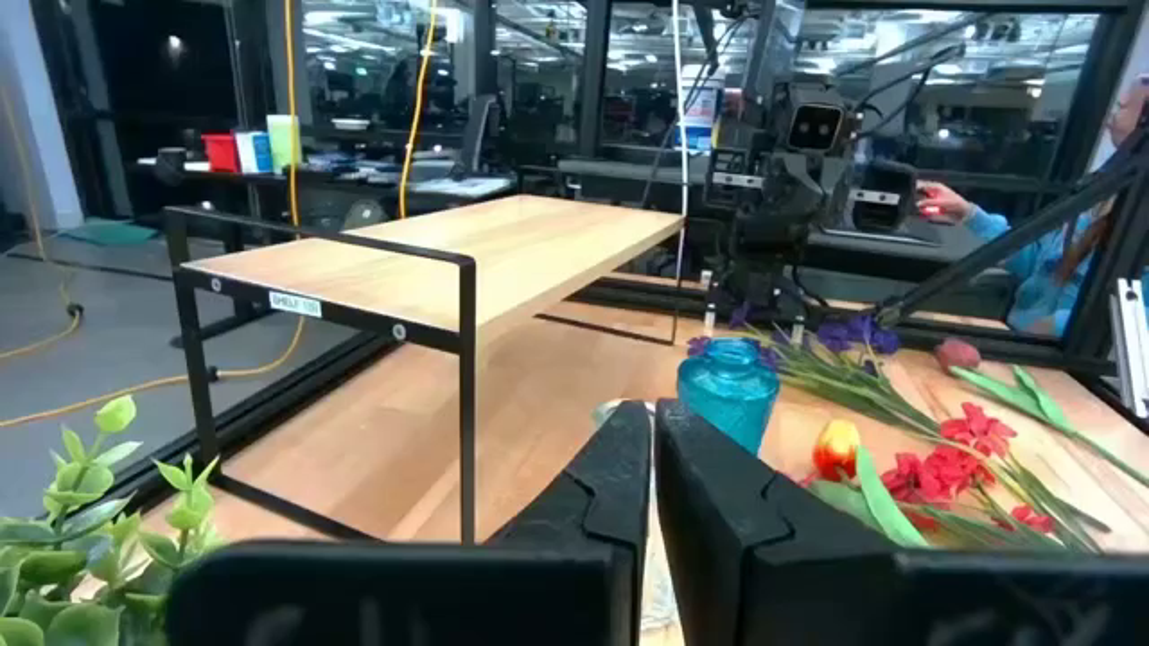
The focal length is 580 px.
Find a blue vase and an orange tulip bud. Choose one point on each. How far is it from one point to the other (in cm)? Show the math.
Blue vase: at (727, 386), depth ≈ 38.9 cm
Orange tulip bud: at (835, 447), depth ≈ 41.9 cm
Gap across the image ≈ 9.9 cm
Depth gap = 41.9 - 38.9 = 3.0 cm
Straight-line distance = √(gap across the image² + depth gap²) = √(9.9² + 3.0²) = 10.3 cm
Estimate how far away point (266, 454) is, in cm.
42.5
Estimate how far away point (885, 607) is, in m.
0.036
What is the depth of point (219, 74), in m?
3.447
